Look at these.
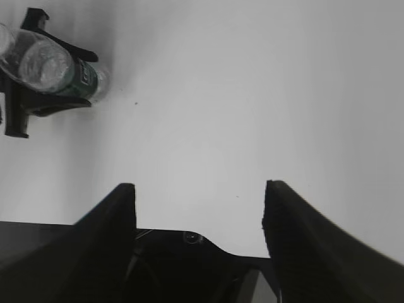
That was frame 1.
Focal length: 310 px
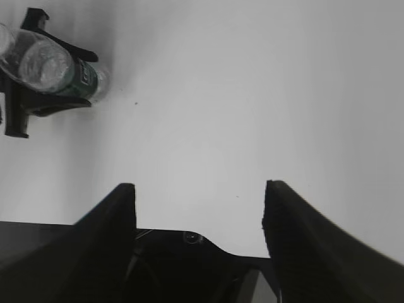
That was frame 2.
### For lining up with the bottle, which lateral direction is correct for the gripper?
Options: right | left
left

